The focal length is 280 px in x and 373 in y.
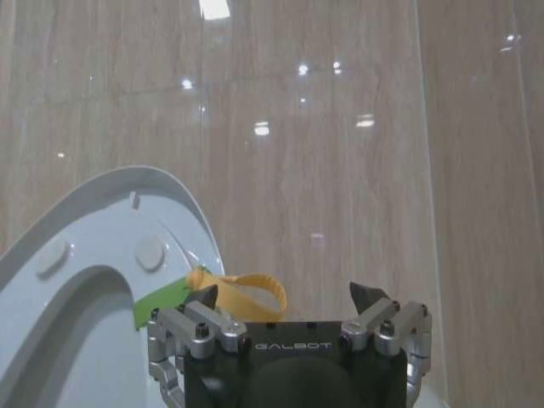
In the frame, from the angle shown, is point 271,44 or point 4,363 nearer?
point 4,363

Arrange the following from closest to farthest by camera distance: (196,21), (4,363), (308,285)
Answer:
(4,363) → (308,285) → (196,21)

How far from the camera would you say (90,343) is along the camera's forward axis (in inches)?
13.04

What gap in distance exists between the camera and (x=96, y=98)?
2.152 ft

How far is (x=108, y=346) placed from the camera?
13.11 inches

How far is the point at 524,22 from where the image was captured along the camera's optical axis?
12.65 inches

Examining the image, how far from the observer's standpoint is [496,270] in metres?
0.385

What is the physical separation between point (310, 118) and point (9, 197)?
74.6cm

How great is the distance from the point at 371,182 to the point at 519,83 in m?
0.233

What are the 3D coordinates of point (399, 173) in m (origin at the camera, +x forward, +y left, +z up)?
(0.513, -0.234, 0.050)

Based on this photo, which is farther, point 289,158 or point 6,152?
point 6,152

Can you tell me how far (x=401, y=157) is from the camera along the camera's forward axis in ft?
1.693

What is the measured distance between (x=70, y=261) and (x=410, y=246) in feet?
1.714

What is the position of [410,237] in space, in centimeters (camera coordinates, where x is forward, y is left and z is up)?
(49.5, -24.6, -3.8)

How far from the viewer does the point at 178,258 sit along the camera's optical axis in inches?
12.24

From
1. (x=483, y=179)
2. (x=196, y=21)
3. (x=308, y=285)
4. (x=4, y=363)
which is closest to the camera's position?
(x=4, y=363)

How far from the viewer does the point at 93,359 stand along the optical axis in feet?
1.072

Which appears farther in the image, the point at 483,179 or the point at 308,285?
the point at 308,285

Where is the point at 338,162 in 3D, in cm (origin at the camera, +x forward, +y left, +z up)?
(53.5, -12.4, 6.8)

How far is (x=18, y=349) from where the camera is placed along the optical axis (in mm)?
305

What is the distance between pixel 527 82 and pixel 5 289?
654 mm

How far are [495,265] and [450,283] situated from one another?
0.094m

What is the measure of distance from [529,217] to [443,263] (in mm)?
168
